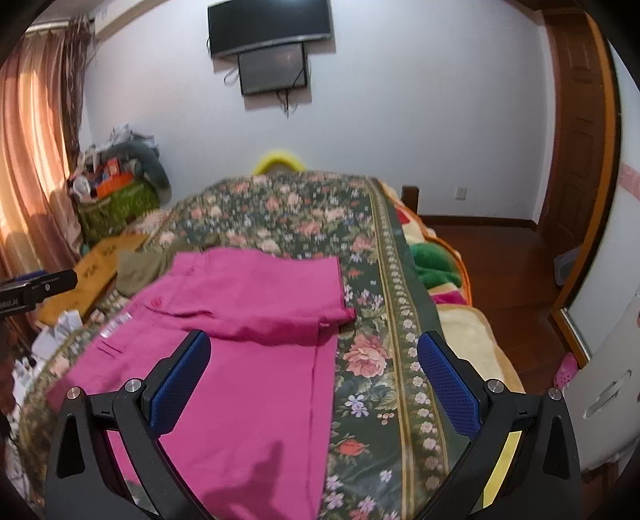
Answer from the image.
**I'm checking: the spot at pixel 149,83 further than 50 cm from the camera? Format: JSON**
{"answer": true}

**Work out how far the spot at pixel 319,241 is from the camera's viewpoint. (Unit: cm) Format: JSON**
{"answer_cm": 54.3}

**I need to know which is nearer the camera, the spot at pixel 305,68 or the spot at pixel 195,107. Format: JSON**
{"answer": "spot at pixel 305,68"}

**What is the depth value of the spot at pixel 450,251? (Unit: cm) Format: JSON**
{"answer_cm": 40.5}

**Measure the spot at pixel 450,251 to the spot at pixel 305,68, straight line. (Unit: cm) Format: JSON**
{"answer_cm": 131.6}

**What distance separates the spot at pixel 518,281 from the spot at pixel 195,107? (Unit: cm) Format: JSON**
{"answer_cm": 233.6}

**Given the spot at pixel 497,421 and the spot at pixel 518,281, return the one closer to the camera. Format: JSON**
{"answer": "spot at pixel 497,421"}

